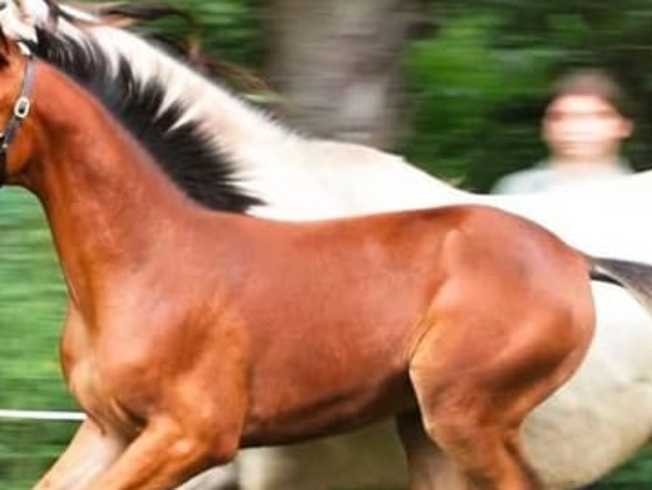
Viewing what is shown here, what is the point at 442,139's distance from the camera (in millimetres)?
20570

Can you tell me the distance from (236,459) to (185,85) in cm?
102

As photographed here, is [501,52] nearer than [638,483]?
No

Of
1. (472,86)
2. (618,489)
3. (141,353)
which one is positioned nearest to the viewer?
(141,353)

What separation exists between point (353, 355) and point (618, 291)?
103cm

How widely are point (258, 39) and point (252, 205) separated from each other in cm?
861

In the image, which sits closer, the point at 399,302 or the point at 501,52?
the point at 399,302

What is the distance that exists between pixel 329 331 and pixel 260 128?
96cm

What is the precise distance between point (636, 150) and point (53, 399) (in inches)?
223

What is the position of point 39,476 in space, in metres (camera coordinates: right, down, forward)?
(-1.00, 0.80, 15.39)

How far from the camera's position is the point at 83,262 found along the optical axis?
11.1 metres

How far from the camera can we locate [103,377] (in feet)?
35.7

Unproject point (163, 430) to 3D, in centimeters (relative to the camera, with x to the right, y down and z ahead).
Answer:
(-39, 45, 1065)

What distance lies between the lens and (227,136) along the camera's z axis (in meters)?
11.6

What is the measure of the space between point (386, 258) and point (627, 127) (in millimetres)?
2798

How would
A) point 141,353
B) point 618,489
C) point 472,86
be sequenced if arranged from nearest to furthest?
point 141,353, point 618,489, point 472,86

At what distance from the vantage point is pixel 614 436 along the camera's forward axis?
1177 cm

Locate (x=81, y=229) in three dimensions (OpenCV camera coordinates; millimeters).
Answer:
(-613, -39, 11108)

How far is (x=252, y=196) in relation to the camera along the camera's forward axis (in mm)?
11599

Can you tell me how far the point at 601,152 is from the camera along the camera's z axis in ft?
44.1

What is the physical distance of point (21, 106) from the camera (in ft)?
36.1

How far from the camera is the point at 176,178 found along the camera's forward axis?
37.3ft

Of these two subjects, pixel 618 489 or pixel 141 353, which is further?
pixel 618 489
